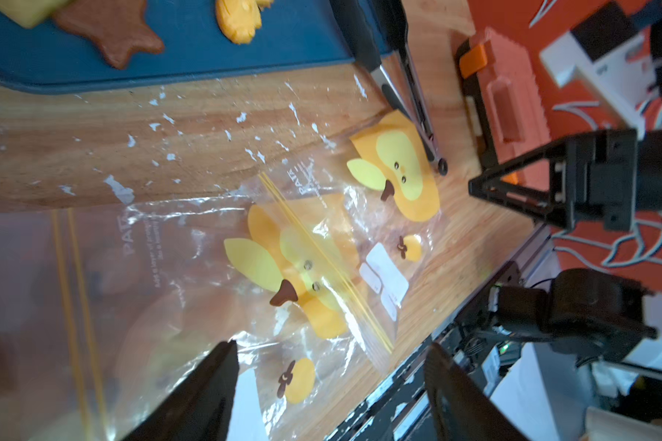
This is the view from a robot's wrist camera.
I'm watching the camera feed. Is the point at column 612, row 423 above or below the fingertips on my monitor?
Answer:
below
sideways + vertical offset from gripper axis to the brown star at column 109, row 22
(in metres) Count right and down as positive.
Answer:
[-0.142, -0.119]
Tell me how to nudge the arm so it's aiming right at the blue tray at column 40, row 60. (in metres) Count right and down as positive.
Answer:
[-0.173, -0.098]
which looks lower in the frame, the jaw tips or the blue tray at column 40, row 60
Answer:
the jaw tips
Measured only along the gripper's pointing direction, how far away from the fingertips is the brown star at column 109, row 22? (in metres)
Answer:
0.131
